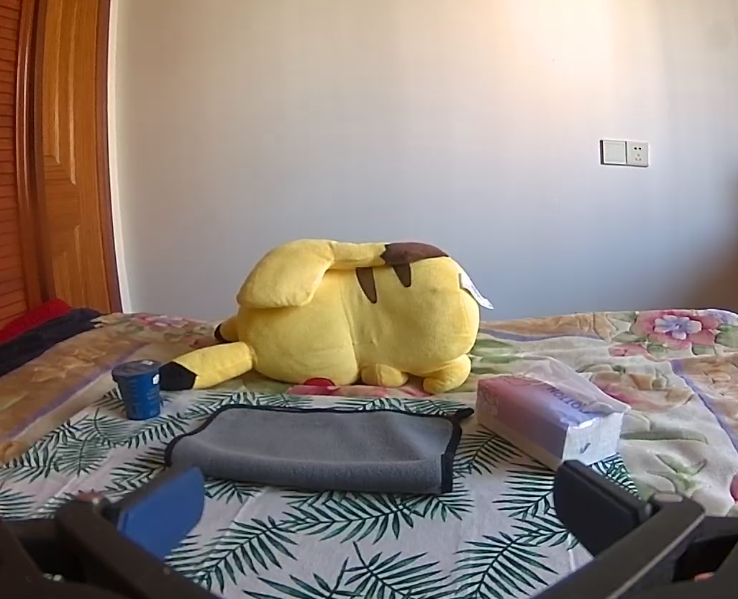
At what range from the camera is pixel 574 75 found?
1.58 m

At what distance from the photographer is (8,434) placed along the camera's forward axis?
1.957 ft

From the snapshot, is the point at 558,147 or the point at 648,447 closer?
the point at 648,447

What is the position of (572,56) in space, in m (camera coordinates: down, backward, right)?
(-0.831, -1.570, 0.675)

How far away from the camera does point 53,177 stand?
64.11 inches

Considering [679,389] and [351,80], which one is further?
[351,80]

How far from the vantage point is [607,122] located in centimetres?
159.0

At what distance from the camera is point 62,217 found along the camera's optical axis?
1686 millimetres

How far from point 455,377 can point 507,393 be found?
0.24 meters

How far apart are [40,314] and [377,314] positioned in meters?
0.72

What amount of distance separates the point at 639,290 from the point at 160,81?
6.371 ft

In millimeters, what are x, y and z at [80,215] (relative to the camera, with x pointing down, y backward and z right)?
(-335, -1789, -1088)

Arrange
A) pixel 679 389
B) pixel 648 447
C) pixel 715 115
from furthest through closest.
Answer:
pixel 715 115 → pixel 679 389 → pixel 648 447

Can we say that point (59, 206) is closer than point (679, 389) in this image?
No

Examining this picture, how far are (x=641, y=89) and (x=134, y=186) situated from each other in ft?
6.32

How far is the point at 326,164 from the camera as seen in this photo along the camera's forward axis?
1.81 meters

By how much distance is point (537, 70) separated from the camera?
5.271 feet

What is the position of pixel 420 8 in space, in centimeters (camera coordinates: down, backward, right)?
(-100.5, -163.7, 16.9)

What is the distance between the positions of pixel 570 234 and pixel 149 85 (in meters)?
1.68

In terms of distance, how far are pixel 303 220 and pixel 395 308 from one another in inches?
45.22

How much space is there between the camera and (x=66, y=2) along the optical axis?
156.7 cm

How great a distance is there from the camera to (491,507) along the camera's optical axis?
1.439ft

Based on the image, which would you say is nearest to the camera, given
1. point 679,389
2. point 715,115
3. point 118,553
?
point 118,553
